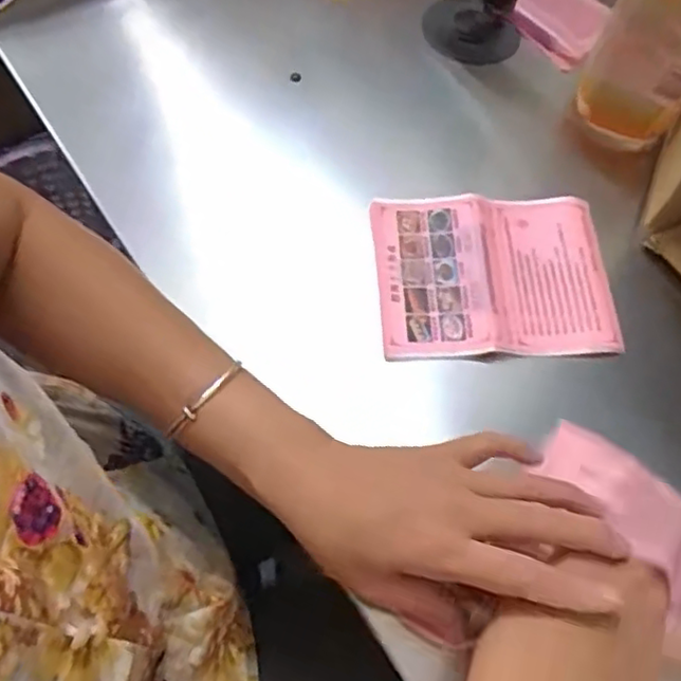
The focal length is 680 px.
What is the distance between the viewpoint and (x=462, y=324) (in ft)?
1.436

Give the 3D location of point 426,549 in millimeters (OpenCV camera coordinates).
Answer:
(41, 100, 325)

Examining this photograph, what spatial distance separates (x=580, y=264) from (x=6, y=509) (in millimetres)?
374

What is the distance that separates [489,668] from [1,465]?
0.796ft

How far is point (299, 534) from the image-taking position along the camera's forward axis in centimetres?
34.6

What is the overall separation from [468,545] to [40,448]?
201 millimetres

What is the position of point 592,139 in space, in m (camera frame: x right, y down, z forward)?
(0.200, -0.160, 0.536)

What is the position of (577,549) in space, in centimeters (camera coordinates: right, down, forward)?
(11.8, 10.4, 33.7)

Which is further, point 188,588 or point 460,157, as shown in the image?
point 460,157

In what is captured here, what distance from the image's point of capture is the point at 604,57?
19.24 inches

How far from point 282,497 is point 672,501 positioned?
0.215 meters

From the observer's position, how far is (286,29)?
0.577m

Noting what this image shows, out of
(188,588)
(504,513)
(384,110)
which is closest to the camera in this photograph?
(504,513)

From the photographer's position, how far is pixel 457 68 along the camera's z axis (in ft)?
1.825

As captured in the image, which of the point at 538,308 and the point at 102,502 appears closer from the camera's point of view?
the point at 102,502

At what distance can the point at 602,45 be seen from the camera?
1.596 ft

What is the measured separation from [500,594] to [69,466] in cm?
20.8

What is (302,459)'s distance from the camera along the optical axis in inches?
13.90

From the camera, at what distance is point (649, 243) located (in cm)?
47.7

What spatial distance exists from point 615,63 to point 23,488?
463 mm

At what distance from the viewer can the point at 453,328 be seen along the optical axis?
43.8 cm

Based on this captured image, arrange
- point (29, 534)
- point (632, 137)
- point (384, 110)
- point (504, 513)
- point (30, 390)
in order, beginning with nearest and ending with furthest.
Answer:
point (29, 534)
point (30, 390)
point (504, 513)
point (632, 137)
point (384, 110)

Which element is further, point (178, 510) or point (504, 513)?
point (178, 510)
